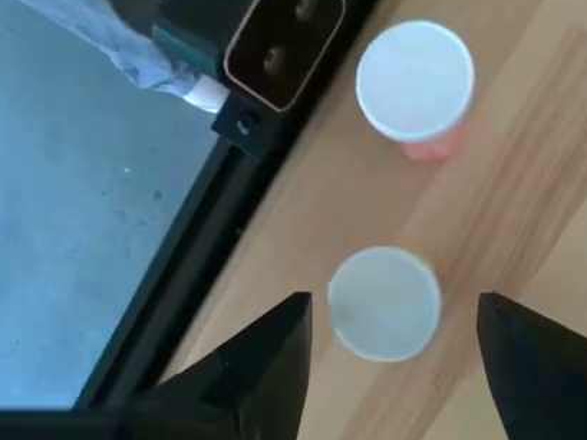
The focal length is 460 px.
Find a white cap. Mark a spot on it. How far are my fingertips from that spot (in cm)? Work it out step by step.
Where the fingertips would meet: at (396, 316), depth ≈ 10.9 cm
White cap: at (416, 74), depth ≈ 10.2 cm
Forward = object depth - fingertip depth = 10.2 - 10.9 = -0.7 cm
Right of the fingertips ≈ 0.4 cm
Down from the fingertips ≈ -5.5 cm
Straight-line distance = √(forward² + right² + down²) = √((-0.7)² + 0.4² + (-5.5)²) = 5.6 cm
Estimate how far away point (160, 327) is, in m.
0.182
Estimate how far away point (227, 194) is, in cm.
17.0
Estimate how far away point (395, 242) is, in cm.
16.6
